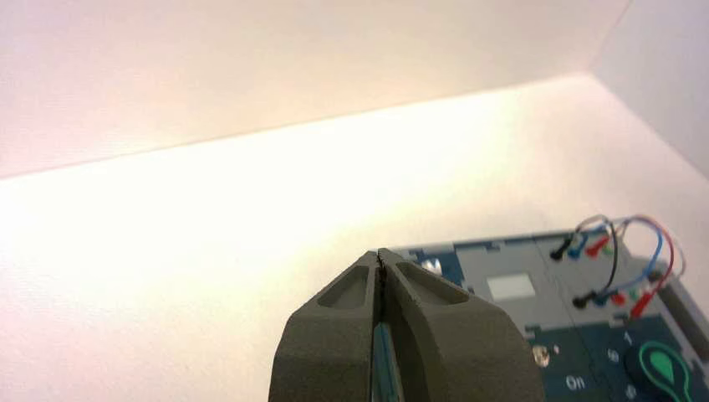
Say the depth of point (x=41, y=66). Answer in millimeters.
445mm or so.

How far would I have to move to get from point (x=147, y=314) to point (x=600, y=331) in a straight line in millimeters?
It's about 513mm.

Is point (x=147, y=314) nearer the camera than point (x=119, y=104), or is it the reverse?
Point (x=147, y=314) is the nearer one.

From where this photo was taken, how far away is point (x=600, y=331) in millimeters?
It's about 367mm away.

